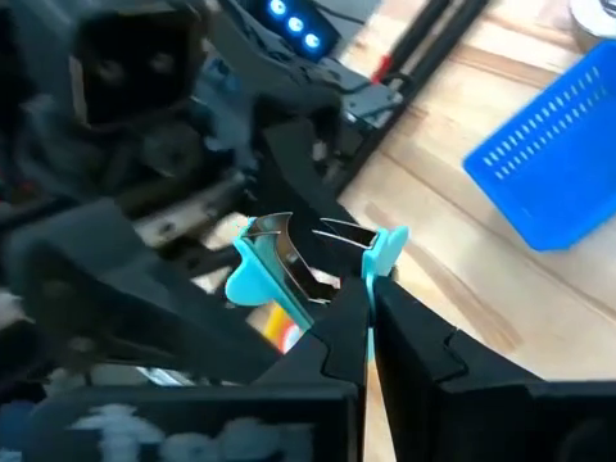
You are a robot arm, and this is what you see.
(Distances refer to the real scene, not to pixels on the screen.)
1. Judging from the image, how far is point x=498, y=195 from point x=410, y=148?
Approx. 17.0 cm.
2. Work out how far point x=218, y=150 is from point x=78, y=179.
Approx. 5.2 cm.
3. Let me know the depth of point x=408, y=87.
Approx. 50.7 cm.
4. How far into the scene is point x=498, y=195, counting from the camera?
Approx. 34.4 cm.
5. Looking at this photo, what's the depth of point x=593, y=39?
Approx. 35.7 cm.
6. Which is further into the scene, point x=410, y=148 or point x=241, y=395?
Point x=410, y=148.
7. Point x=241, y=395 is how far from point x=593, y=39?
Approx. 45.9 cm.
